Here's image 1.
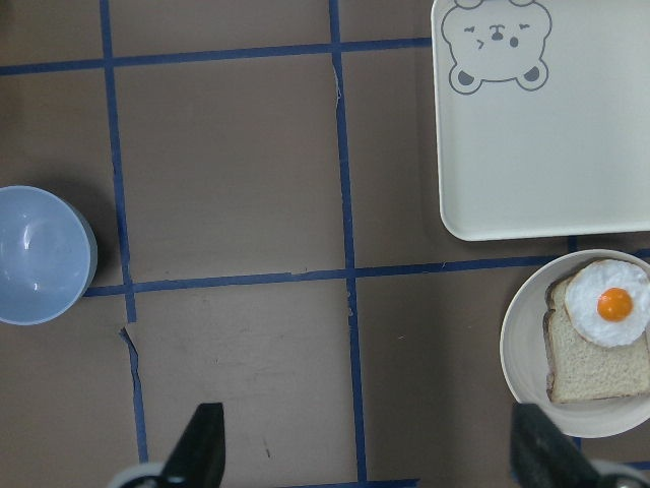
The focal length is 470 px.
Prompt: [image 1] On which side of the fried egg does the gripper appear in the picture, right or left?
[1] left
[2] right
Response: 1

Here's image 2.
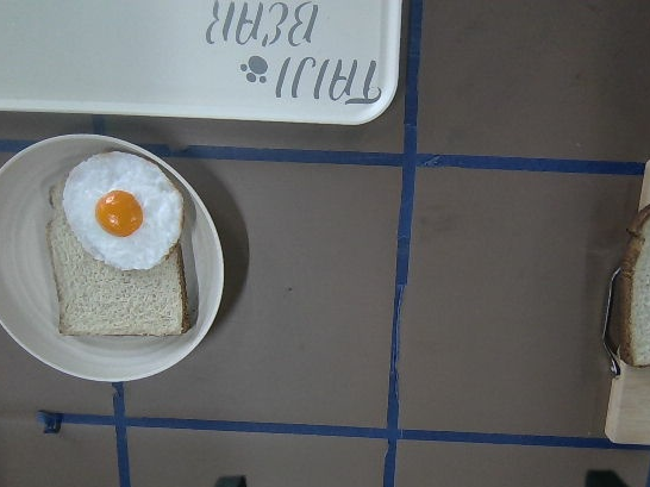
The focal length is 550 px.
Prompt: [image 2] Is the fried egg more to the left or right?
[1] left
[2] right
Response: 1

